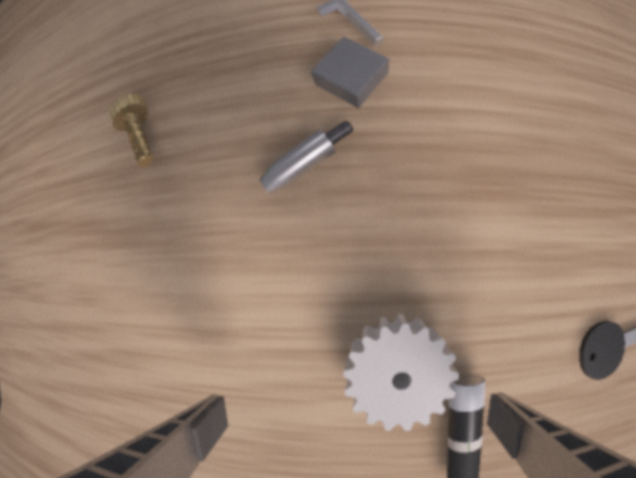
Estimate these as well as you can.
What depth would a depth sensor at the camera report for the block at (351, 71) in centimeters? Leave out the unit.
11.7
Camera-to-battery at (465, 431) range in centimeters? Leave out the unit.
9.7
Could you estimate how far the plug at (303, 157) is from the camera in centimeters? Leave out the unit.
11.8
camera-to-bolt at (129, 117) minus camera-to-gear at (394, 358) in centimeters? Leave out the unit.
3.5
